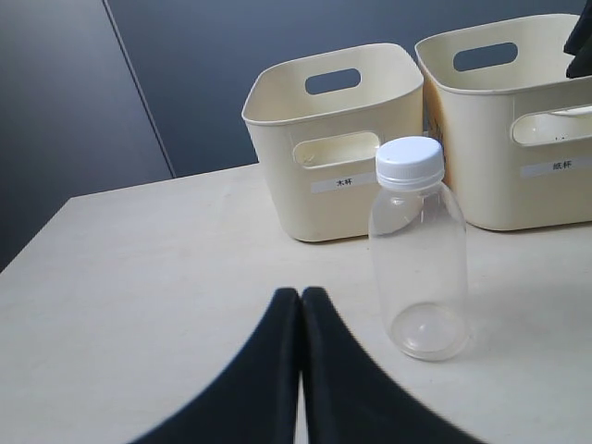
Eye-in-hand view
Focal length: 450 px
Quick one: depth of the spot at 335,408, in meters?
roughly 0.066m
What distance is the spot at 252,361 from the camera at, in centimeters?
roughly 8.1cm
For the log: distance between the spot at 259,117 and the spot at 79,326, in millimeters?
roughly 294mm
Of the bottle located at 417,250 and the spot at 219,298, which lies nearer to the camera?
the bottle located at 417,250
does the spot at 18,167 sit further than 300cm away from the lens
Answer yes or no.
no
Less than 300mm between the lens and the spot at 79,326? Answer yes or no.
no
